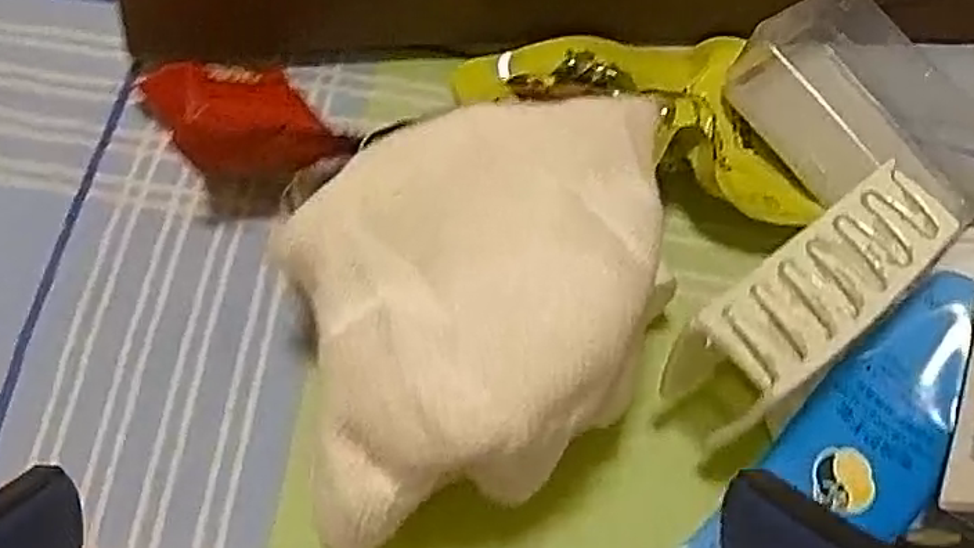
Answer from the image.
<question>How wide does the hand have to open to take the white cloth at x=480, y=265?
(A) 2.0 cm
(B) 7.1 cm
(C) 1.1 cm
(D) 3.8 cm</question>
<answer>B</answer>
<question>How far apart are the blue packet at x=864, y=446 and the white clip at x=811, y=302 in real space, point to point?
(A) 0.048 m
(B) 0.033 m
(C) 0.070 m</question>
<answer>A</answer>
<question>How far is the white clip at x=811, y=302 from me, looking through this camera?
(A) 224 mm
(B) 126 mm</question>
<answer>A</answer>
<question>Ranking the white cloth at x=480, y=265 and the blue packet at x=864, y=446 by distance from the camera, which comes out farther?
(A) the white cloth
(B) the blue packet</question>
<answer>B</answer>
